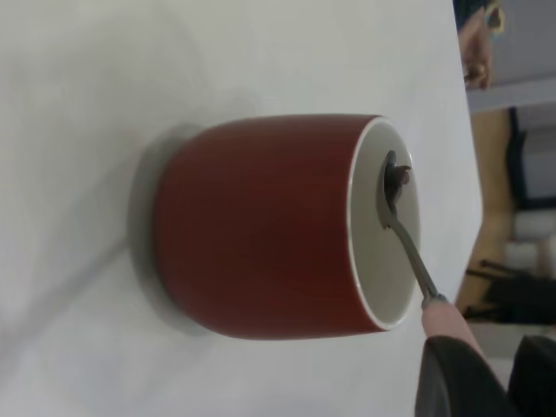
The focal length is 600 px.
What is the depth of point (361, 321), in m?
0.216
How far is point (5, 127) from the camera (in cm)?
20.1
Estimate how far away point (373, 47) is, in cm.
49.3
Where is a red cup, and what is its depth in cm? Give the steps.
Pixel: (259, 226)
Endpoints: (279, 116), (285, 338)
Apparent size = sqrt((285 - 279)^2 + (338 - 116)^2) = 222 px
Physical size: about 8.7 cm
Depth = focal length * physical size / apparent size = 600 * 8.7 / 222 = 23.5 cm
